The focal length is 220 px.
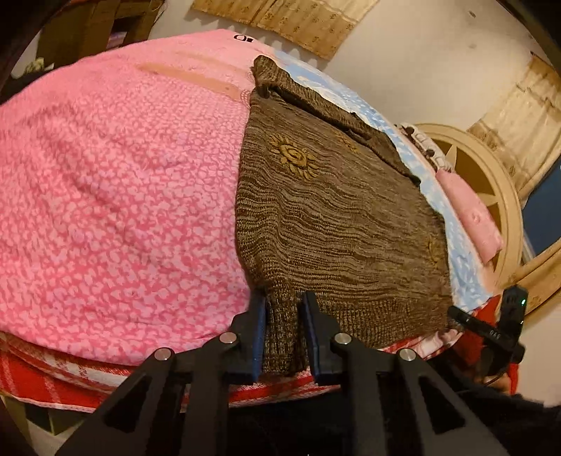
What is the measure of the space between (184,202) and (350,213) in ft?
0.461

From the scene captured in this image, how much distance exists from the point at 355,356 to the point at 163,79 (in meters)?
0.258

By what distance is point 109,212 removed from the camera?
0.078m

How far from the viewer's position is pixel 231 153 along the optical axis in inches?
5.65

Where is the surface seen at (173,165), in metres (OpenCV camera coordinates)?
(-0.064, -0.045, 0.111)

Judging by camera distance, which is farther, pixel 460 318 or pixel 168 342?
pixel 460 318

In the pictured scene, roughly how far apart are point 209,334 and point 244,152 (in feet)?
0.408

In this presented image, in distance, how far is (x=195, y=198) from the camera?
0.367ft

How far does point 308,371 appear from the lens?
0.100 metres

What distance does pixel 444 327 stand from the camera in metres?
0.216

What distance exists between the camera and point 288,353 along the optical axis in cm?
9.7

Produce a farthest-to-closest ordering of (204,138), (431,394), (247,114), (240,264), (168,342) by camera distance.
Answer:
1. (247,114)
2. (204,138)
3. (240,264)
4. (168,342)
5. (431,394)

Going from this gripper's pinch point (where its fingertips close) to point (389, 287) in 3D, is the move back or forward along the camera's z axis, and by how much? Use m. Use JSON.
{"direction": "forward", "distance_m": 0.042}

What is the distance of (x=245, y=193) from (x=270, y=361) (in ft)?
0.321

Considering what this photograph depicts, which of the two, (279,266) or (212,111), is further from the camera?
(212,111)

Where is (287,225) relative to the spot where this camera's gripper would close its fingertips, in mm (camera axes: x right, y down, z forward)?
(4, -45, 9)

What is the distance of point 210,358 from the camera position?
0.204ft

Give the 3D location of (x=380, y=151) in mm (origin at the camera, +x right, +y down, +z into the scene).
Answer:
(202, -183, 382)

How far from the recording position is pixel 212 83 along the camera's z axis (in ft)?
0.596

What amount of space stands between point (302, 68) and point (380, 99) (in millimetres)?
1779

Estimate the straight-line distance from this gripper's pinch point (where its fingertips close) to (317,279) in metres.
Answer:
0.025

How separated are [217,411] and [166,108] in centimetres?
18.5

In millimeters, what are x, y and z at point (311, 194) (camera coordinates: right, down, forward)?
(23, -37, 169)

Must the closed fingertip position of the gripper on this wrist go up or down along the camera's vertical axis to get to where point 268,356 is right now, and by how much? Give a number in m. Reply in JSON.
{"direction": "down", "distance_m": 0.020}

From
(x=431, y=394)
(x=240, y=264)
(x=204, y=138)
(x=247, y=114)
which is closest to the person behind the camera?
(x=431, y=394)

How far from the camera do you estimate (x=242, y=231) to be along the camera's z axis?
0.119 metres

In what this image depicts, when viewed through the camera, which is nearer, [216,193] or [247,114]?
[216,193]
